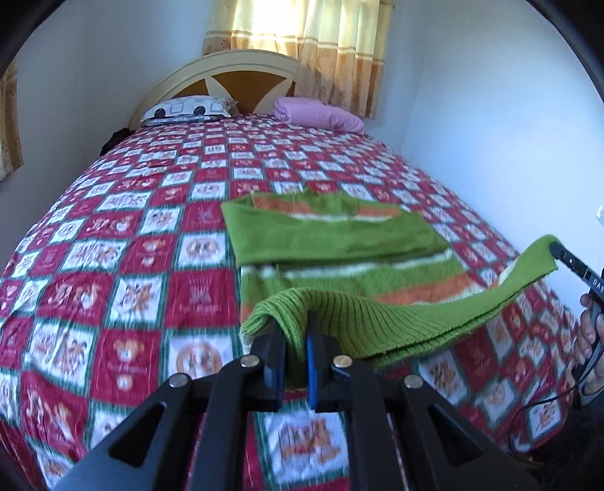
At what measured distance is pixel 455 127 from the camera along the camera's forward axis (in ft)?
4.540

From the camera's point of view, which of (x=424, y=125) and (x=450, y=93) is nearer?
(x=450, y=93)

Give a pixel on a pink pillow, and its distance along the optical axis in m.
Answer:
[317,113], 1.208 m

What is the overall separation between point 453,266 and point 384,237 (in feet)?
0.474

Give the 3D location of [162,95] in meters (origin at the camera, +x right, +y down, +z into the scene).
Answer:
(-1.017, -1.244, 1.235)

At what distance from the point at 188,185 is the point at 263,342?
1.662 ft

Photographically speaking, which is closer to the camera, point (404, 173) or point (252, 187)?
point (252, 187)

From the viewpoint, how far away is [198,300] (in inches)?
10.30

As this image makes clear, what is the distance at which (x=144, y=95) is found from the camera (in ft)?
3.861

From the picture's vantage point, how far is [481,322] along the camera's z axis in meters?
0.165

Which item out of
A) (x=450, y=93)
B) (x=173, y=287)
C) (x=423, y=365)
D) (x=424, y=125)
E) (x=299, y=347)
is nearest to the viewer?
(x=299, y=347)

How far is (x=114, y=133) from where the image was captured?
121.4cm

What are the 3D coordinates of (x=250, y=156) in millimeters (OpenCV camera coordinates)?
(-147, -333, 701)

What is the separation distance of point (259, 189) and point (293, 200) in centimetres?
9.3

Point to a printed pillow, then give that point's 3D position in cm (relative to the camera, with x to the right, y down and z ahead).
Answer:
(188, 110), at (-66.9, -92.6, 112.4)

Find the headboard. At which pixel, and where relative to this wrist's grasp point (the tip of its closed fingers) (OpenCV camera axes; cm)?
(241,76), offset (-39.7, -138.7, 116.9)

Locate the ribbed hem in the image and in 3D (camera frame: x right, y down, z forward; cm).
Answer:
[377,317], at (5.8, 4.2, 15.2)

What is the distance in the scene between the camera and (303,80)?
140.5cm

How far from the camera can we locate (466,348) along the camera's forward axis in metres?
0.250

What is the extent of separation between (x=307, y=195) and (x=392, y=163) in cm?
66.2

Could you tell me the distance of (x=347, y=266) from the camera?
0.337 metres
